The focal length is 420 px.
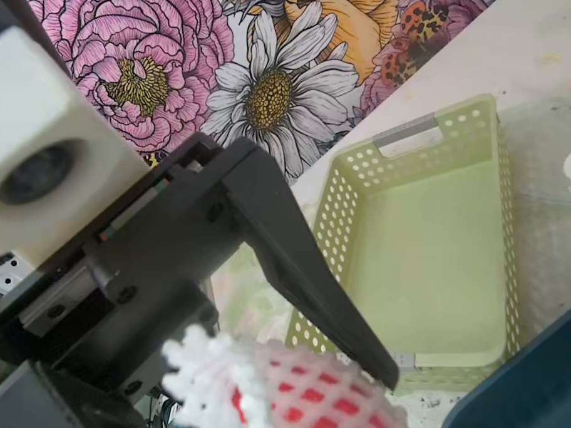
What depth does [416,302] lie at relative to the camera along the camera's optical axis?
47.1 cm

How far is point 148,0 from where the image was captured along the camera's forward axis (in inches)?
24.71

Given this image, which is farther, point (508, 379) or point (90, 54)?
point (90, 54)

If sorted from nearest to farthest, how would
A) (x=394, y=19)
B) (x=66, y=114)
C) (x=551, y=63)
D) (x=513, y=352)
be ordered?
(x=66, y=114) → (x=513, y=352) → (x=551, y=63) → (x=394, y=19)

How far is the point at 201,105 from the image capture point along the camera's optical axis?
718 mm

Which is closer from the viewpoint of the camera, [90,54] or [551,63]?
[551,63]

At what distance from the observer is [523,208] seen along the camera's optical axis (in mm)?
468

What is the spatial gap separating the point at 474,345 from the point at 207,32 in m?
0.556

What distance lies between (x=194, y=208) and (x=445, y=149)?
0.452 m

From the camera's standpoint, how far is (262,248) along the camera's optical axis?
15.7cm

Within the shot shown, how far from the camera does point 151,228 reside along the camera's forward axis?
14.3cm

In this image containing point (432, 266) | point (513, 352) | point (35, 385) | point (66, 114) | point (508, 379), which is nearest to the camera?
point (66, 114)

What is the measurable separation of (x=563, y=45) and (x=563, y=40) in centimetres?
1.1

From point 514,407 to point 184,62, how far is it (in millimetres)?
610

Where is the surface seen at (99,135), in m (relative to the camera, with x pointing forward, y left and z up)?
(0.101, 0.047, 0.018)

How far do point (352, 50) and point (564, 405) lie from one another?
58.3 cm

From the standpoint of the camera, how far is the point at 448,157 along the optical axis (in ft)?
1.770

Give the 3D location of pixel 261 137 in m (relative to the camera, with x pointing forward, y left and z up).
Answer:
(0.772, 0.048, 0.131)

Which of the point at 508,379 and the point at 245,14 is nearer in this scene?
the point at 508,379

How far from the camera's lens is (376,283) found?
51.6cm

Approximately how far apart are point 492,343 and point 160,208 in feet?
1.181

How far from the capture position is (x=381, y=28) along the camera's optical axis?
74.4 centimetres

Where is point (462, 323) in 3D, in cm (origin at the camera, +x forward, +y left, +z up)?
(42.8, -17.0, -10.0)
